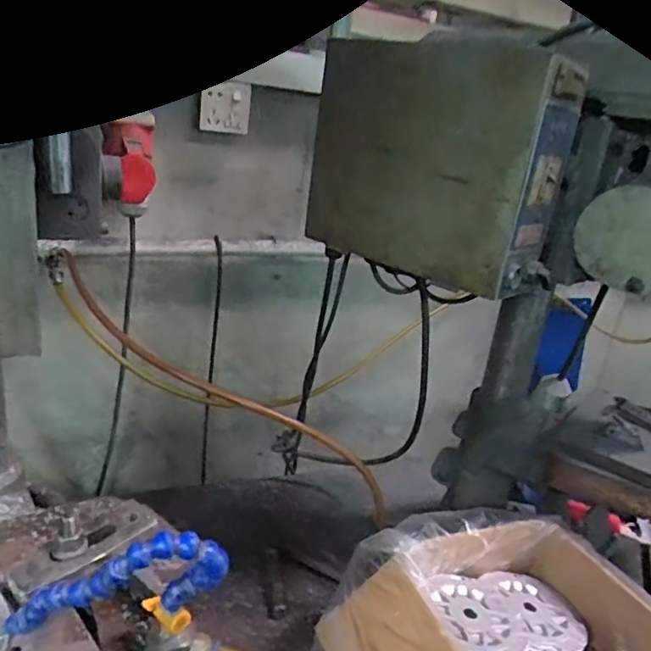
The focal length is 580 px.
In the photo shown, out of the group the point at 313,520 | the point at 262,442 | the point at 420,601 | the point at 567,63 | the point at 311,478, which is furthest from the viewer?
the point at 262,442

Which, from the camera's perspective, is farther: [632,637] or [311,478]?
[311,478]

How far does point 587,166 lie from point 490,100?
18.8cm

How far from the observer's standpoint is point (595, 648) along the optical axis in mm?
702

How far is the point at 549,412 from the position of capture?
88.4 centimetres

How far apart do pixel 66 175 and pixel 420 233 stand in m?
0.439

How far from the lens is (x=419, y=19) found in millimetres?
1061

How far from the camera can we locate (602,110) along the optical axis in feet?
2.164

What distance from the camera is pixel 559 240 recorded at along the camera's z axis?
28.20 inches

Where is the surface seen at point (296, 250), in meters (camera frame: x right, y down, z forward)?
(-0.058, -0.148, 1.144)

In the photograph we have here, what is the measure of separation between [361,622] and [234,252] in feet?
2.356

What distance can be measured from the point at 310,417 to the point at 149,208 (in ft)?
2.063

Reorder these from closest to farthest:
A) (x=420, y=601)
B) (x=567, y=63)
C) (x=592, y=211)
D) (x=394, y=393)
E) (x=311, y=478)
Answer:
(x=567, y=63)
(x=420, y=601)
(x=592, y=211)
(x=311, y=478)
(x=394, y=393)

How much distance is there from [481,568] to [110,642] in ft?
1.683

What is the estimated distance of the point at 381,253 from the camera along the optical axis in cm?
73.2

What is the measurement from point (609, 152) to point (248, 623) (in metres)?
0.793

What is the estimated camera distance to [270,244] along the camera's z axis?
113.9cm

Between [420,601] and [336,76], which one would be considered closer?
[420,601]

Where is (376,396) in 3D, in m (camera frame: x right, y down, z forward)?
(0.125, 0.173, 1.422)

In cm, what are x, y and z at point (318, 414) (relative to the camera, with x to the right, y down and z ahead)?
(-1.7, 21.2, 137.7)

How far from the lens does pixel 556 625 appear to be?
70.9 centimetres

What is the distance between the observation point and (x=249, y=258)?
3.806 feet

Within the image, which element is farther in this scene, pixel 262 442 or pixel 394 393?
pixel 394 393
